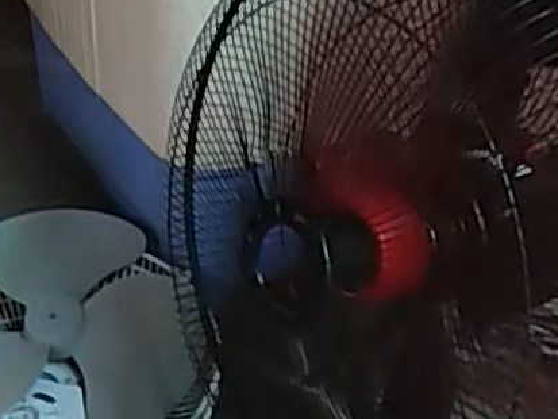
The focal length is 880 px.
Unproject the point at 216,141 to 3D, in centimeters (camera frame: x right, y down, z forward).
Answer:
(-5.8, -6.3, 81.0)

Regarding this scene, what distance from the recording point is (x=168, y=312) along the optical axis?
3.185 ft

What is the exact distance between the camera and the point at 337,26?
634 millimetres

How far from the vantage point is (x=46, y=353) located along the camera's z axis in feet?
3.200

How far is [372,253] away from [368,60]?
0.160 metres

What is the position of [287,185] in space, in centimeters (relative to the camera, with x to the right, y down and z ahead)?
(0.5, -1.6, 62.2)

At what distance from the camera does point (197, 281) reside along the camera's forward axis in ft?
3.167

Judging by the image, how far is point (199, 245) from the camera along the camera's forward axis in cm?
91.0

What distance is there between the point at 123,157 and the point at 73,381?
0.357m

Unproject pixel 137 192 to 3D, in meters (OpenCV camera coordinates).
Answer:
(-0.203, -0.024, 1.248)

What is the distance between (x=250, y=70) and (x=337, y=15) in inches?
5.51

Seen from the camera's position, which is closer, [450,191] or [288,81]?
[450,191]

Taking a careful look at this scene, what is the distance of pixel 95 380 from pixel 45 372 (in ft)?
0.198

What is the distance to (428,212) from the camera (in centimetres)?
65.7

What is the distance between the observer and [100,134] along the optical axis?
1216 mm

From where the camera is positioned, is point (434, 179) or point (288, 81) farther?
point (288, 81)

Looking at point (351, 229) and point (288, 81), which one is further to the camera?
point (288, 81)

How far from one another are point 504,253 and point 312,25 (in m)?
0.211

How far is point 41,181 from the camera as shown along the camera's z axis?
129.5cm

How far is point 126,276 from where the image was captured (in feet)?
3.342

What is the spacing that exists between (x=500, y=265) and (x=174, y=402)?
0.422 m
